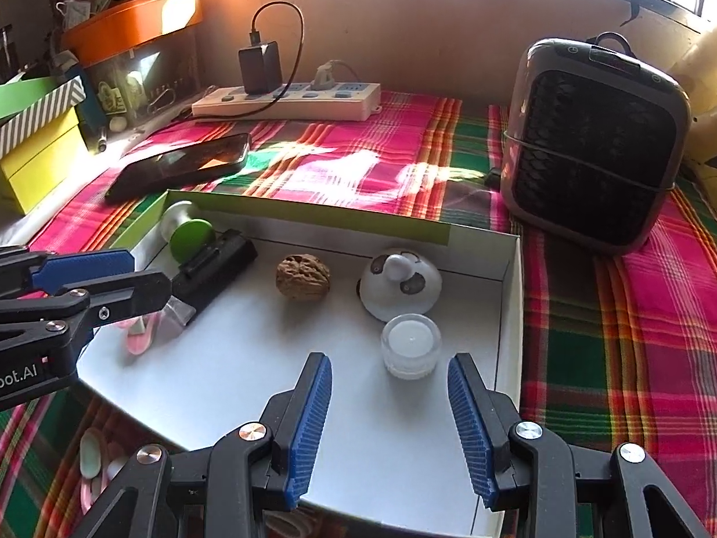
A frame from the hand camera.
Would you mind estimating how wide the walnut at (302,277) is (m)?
0.03 m
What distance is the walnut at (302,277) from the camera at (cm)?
18 cm from the camera.
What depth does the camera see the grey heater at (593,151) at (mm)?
Roughly 177 mm from the viewpoint.
